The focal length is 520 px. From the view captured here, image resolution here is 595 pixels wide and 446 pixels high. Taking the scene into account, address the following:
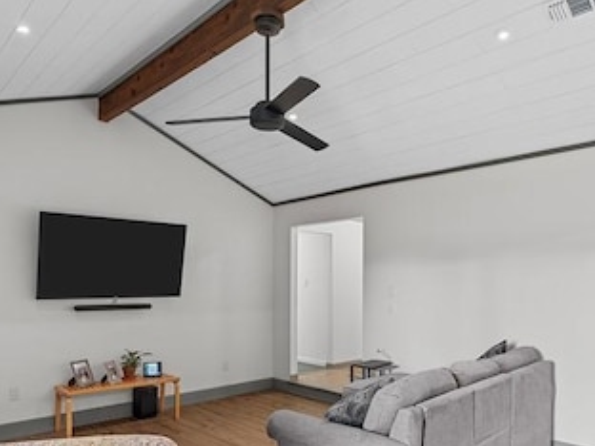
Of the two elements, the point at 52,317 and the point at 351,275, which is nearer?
the point at 52,317

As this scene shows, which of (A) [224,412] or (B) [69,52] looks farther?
(A) [224,412]

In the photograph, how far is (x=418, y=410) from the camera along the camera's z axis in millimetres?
2542

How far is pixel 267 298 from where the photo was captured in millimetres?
6974

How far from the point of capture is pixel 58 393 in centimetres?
493

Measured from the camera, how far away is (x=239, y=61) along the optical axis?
172 inches

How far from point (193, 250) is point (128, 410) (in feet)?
6.36

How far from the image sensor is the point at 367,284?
591 cm

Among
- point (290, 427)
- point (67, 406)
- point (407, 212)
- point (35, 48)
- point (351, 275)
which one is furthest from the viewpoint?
point (351, 275)

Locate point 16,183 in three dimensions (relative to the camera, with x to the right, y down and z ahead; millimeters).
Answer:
(-2611, -329, 5086)

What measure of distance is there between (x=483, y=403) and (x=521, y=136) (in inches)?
90.2

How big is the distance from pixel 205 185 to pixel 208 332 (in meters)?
1.77

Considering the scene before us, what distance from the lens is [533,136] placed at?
14.0 feet

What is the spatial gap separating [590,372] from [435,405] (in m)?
2.05

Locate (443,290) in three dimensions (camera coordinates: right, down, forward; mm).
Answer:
(1456, 691, 5088)

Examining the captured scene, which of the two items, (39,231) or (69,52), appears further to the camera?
(39,231)

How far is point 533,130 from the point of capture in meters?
4.19

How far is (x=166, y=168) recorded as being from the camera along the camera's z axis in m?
6.11

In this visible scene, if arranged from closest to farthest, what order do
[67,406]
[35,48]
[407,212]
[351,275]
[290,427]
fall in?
[290,427] → [35,48] → [67,406] → [407,212] → [351,275]

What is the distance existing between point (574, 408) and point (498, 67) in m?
2.71

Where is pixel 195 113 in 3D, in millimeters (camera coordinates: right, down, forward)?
(-1000, -1053, 5426)

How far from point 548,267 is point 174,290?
385 cm

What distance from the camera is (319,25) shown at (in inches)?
148
